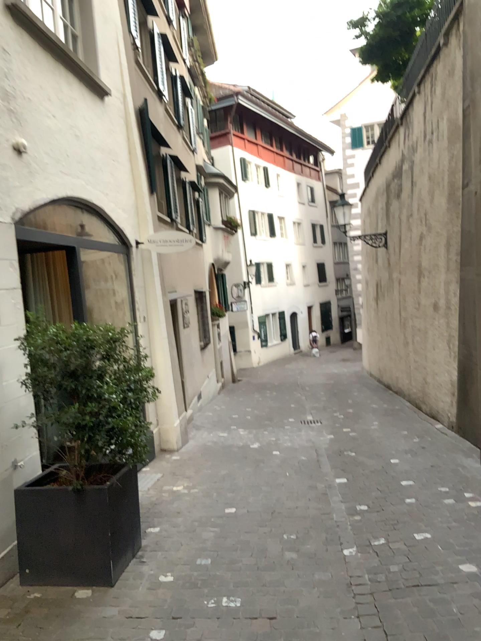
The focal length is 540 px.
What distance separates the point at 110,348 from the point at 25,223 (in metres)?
1.25

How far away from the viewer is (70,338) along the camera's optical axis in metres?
3.26

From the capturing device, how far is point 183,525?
13.5ft

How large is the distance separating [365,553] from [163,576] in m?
1.30

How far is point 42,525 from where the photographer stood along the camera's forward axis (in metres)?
3.31

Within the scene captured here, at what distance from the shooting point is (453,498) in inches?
169

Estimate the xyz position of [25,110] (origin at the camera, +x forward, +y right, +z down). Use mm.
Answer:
(4086, -1645, -1585)

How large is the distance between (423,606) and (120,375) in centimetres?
220

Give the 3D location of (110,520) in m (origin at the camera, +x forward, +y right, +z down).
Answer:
(3.40, -0.83, 1.28)

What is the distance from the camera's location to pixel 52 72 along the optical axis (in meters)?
4.72

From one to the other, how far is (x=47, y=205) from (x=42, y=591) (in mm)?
2832

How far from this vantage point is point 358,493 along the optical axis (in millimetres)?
4645

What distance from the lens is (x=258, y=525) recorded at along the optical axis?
406cm

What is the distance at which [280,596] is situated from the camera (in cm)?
302

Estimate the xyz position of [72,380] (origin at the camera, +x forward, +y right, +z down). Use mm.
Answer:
(3355, -1053, 387)

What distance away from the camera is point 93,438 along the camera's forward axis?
3.30 m
